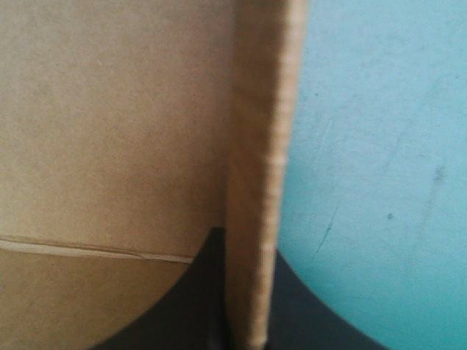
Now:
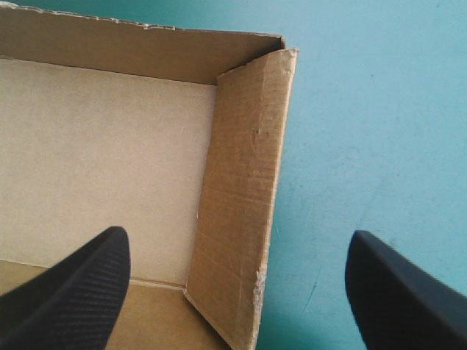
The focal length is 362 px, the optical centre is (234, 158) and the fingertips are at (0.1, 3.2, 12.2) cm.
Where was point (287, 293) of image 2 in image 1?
[293, 238]
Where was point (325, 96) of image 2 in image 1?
out of view
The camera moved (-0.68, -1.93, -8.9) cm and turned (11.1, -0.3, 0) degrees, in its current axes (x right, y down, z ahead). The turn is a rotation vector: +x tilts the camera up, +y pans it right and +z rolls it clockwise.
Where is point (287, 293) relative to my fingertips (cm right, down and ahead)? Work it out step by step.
In image 1: (293, 238)
Lens distortion: small
Without the rotation = (293, 238) rotated by (-11.1, 0.3, 0) degrees = (299, 316)
Parallax in y = 316 − 293 = 23 px
Pixels from centre = 316 − 158 = 158 px
Depth = (focal length × move down − pixels from centre × move ahead) ÷ parallax = (362 × (-1.93) − 158 × (-8.9)) ÷ 23 = (-698.66 − (-1406.2)) ÷ 23 = 707.54 ÷ 23 = 30.8 cm
Right of the camera = (x − centre x) × depth ÷ focal length = (287 − 234) × 30.8 ÷ 362 = 4.5 cm
Down from the camera = (y − centre y) × depth ÷ focal length = (293 − 158) × 30.8 ÷ 362 = 11.5 cm
Offset = (right, down, depth) − fingertips = (4.5, 11.5, 30.8) − (0.1, 3.2, 12.2) = (4.4, 8.3, 18.6) cm
Is that point where the fingertips would close? no
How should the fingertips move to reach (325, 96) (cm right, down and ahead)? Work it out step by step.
In image 1: out of view, so can't triangulate
Estimated depth ≈ 31.5 cm
Right of the camera = (x − centre x) × depth ÷ focal length = (325 − 234) × 31.5 ÷ 362 = 7.9 cm
Down from the camera = (y − centre y) × depth ÷ focal length = (96 − 158) × 31.5 ÷ 362 = -5.4 cm
Offset = (right, down, depth) − fingertips = (7.9, -5.4, 31.5) − (0.1, 3.2, 12.2) = (7.8, -8.6, 19.3) cm
Is that point where the fingertips would close? no
